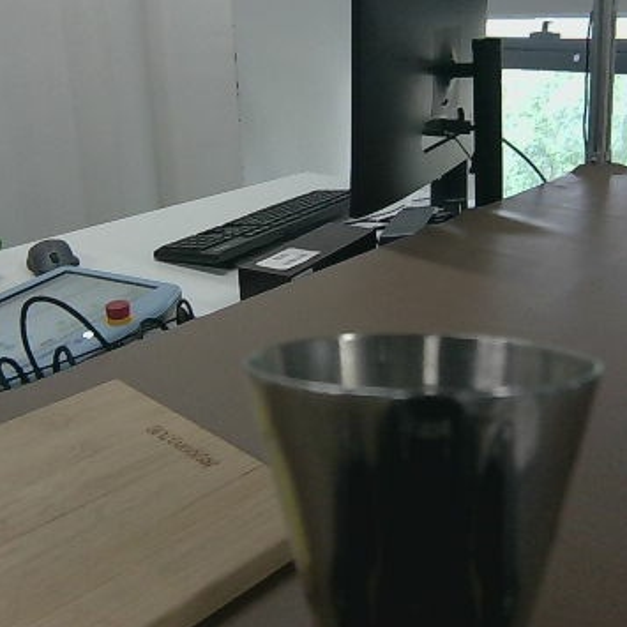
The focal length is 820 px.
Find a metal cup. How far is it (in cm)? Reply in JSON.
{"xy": [421, 447], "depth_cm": 14.6}
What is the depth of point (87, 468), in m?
0.51
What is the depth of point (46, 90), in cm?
268.5
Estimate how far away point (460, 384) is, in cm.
20.3
